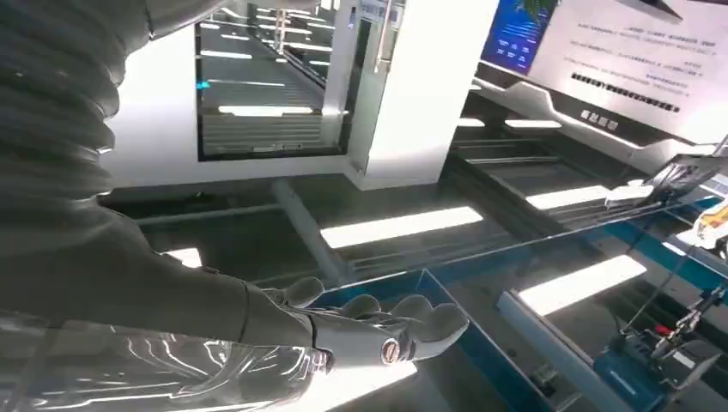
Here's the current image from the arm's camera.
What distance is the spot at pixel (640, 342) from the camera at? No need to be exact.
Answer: 1.7 meters
